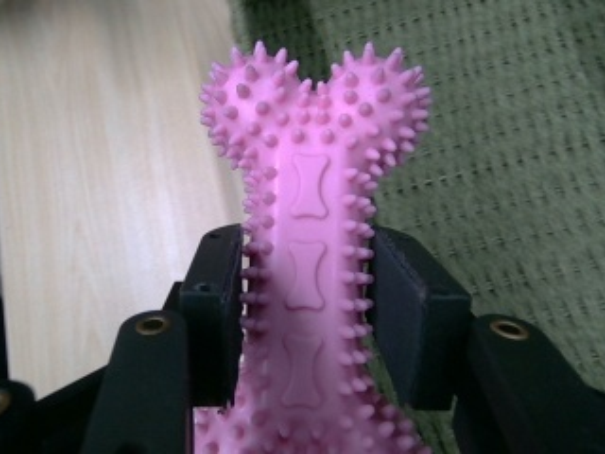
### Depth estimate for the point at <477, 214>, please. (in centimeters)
It's 28 cm away.

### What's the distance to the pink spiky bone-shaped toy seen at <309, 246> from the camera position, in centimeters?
Close to 8 cm.

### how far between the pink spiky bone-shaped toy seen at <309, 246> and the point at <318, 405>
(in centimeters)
Estimated: 3 cm.

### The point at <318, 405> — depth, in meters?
Its depth is about 0.08 m.

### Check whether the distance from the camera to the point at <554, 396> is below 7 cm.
Yes

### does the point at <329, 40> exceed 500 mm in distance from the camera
No

